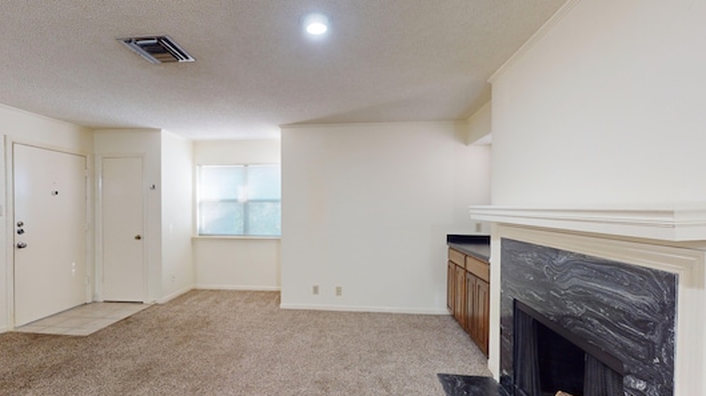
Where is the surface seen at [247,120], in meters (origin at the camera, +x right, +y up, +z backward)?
(-1.36, 0.97, -3.81)

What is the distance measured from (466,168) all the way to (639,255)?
2.94 m

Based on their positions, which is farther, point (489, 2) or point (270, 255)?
point (270, 255)

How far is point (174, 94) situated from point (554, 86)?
3069mm

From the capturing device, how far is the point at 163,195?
4.19m

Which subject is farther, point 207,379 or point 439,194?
point 439,194

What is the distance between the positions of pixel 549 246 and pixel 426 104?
206cm

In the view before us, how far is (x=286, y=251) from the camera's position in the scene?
411cm

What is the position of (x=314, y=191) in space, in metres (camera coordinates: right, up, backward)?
(-0.55, 0.08, -4.13)

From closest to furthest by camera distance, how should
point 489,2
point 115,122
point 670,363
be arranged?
point 670,363, point 489,2, point 115,122

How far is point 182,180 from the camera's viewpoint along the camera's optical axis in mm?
4688

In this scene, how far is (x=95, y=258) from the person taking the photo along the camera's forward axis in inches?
161

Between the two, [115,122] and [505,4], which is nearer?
[505,4]

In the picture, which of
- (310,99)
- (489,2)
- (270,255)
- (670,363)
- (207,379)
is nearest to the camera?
(670,363)

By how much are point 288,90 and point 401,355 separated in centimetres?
270

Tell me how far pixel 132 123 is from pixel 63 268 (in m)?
2.14

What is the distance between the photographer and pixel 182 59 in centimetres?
218

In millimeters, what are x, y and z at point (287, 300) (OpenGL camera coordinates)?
(-921, -1415, -4070)

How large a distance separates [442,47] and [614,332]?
1.88 m

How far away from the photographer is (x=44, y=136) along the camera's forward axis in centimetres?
352

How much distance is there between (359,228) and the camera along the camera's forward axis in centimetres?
411

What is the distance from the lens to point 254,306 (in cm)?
411

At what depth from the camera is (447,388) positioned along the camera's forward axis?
2.35 m
